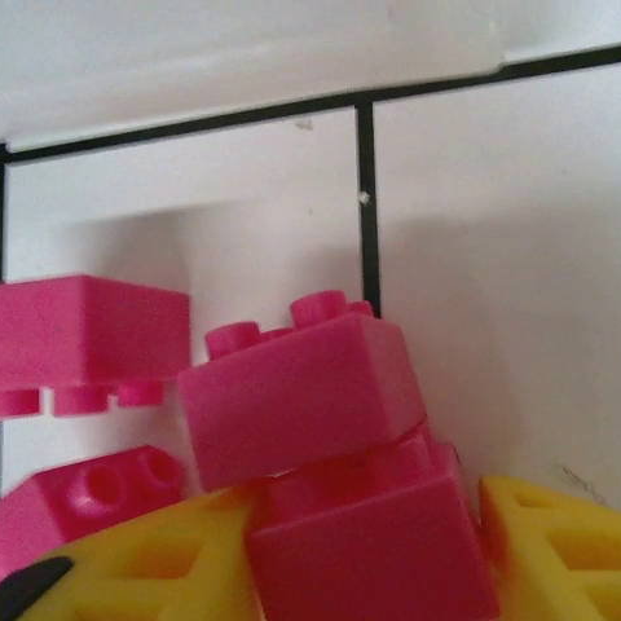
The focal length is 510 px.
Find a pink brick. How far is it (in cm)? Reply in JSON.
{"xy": [365, 550], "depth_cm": 6.9}
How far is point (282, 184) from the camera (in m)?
0.11
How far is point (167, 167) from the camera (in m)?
0.12
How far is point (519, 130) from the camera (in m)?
0.10
